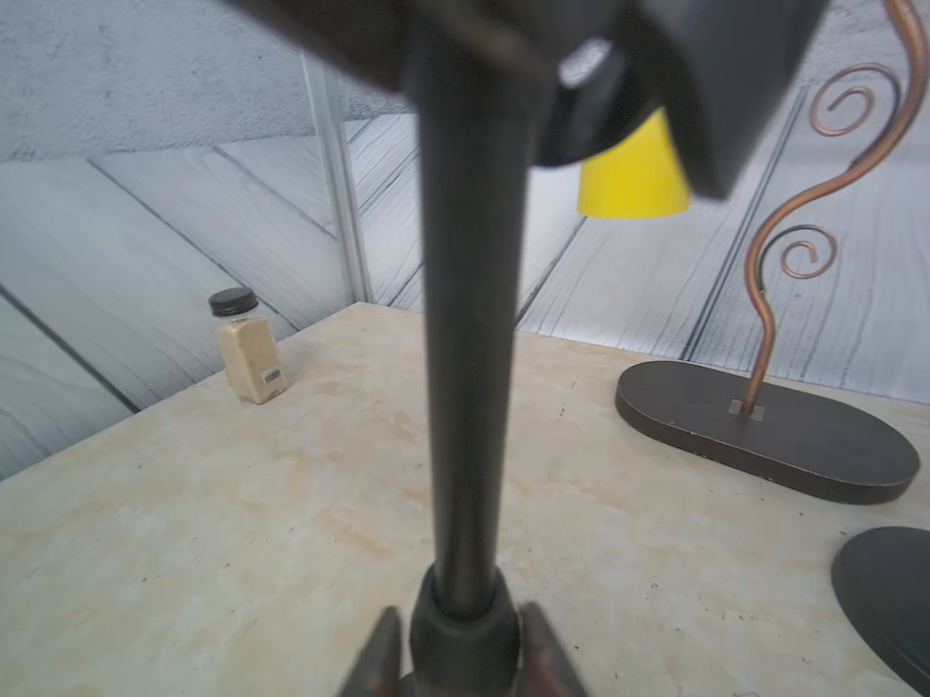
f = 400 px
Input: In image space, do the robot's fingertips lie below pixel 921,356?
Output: Yes
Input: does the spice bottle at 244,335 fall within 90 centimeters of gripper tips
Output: Yes
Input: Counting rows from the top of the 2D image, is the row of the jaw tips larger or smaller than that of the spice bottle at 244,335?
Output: Larger
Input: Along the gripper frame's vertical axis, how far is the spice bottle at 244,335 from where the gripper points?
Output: Down: 5.0 centimeters
